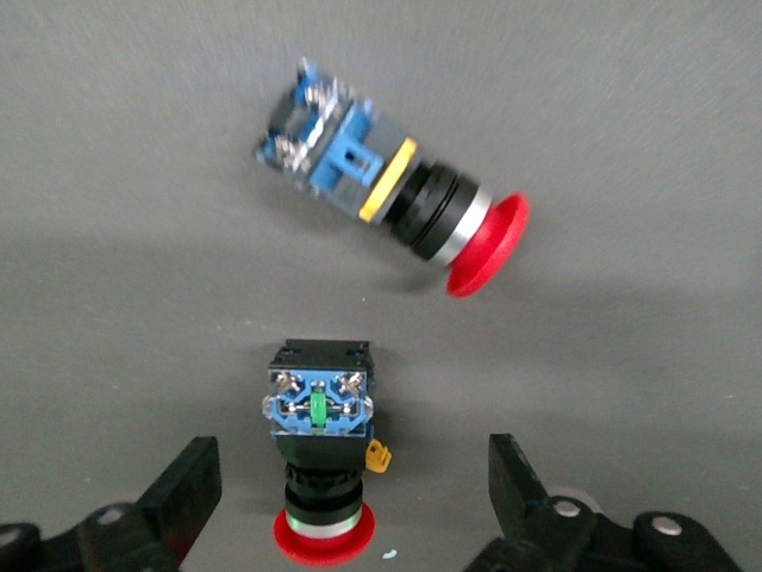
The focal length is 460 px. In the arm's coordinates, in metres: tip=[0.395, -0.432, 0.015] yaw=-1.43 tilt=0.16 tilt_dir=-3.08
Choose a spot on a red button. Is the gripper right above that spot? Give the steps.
Red button: pixel (319, 466)
Going straight down, the gripper lands at: (355, 465)
Offset right in the picture ~ -0.011 m
Offset up in the picture ~ 0.007 m
Picture right, in the arm's axes = (cos(yaw), sin(yaw)) = (cos(-1.43), sin(-1.43)) = (0.140, -0.990)
Picture up, in the arm's axes = (-sin(yaw), cos(yaw)) = (0.990, 0.140)
Move = offset right * picture right + offset up * picture up = -0.011 * (0.140, -0.990) + 0.007 * (0.990, 0.140) = (0.005, 0.012) m
Target = tip + move = (0.395, -0.432) + (0.005, 0.012) = (0.400, -0.420) m
Distance to move = sqrt(0.005**2 + 0.012**2) = 0.013 m
Lined up (within 0.02 m)? 0.013 < 0.02, so yes
